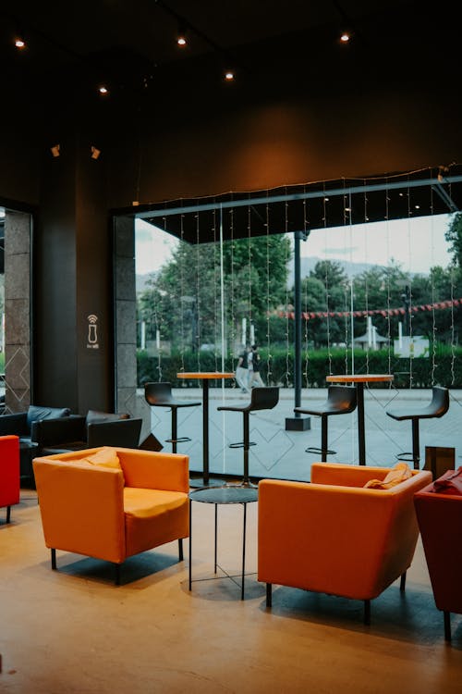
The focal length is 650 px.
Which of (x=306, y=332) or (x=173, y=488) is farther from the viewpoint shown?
(x=306, y=332)

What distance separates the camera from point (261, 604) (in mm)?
3832

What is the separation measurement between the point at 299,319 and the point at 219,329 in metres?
1.02

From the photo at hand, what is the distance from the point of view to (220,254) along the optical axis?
768 cm

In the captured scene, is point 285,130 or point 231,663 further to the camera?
point 285,130

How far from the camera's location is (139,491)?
15.9ft

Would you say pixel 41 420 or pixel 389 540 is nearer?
pixel 389 540

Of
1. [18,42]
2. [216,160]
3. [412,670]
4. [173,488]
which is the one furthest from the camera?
[216,160]

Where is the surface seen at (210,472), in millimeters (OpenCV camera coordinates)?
(-247, 1486, 7707)

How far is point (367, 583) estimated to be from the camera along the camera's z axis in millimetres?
3471

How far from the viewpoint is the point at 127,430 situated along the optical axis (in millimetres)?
6852

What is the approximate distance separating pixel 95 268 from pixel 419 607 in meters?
5.92

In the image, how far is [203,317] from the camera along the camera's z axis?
25.6ft

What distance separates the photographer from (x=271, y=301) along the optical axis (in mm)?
7375

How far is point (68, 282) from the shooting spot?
8.11m

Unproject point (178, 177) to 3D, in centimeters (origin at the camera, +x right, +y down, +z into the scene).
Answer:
(-64, -209, 799)

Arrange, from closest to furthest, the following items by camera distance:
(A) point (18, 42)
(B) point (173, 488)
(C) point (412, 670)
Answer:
(C) point (412, 670) < (B) point (173, 488) < (A) point (18, 42)

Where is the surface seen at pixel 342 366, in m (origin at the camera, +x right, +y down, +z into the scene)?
(1.20, 0.21, 7.03)

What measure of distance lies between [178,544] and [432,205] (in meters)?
4.18

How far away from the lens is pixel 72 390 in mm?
8062

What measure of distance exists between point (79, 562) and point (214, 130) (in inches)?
205

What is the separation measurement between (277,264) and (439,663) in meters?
4.92

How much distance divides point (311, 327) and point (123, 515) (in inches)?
142
